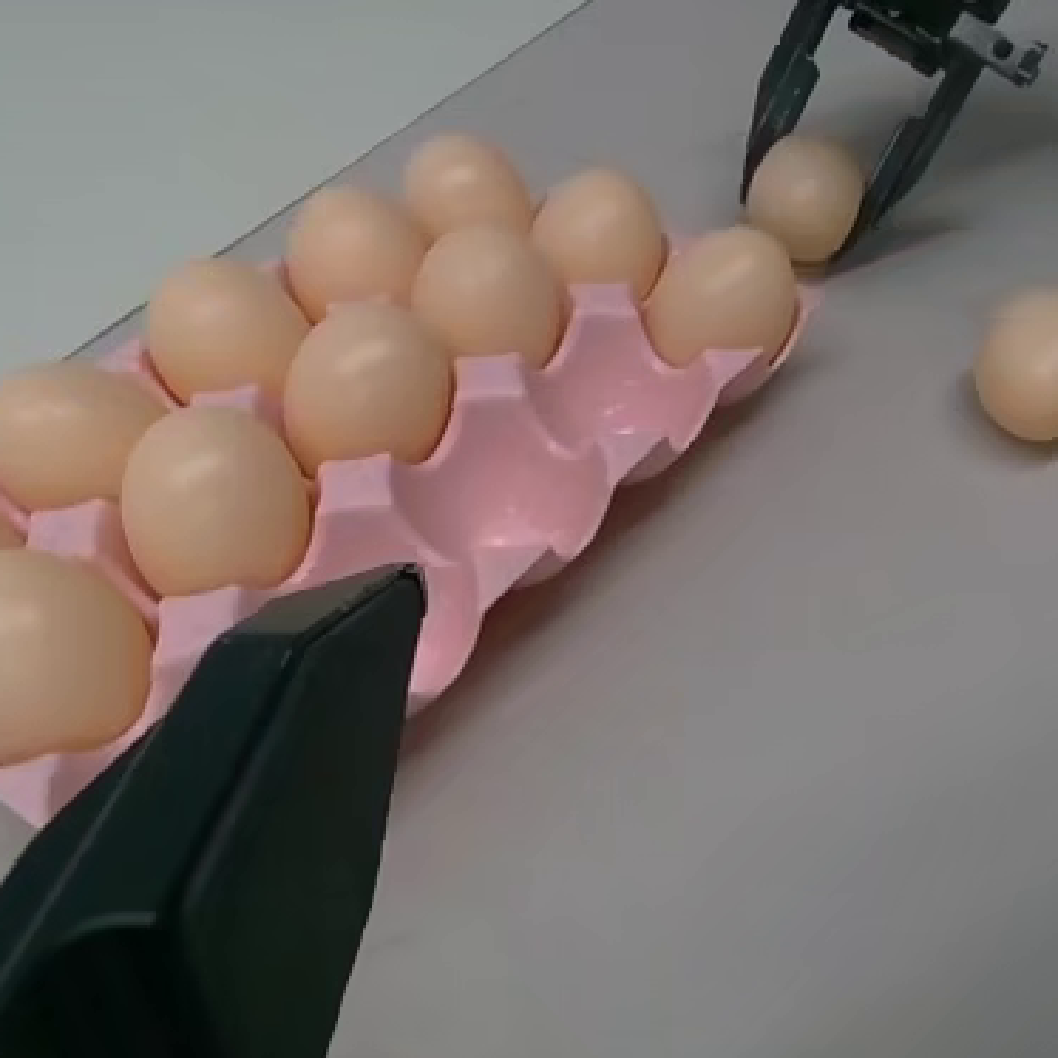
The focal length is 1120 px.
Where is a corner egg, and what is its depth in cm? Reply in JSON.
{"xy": [38, 656], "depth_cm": 21.3}
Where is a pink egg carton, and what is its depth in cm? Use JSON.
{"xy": [509, 500], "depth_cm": 25.9}
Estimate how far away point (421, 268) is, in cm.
29.2
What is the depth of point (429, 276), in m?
0.288
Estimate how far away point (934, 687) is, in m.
0.247
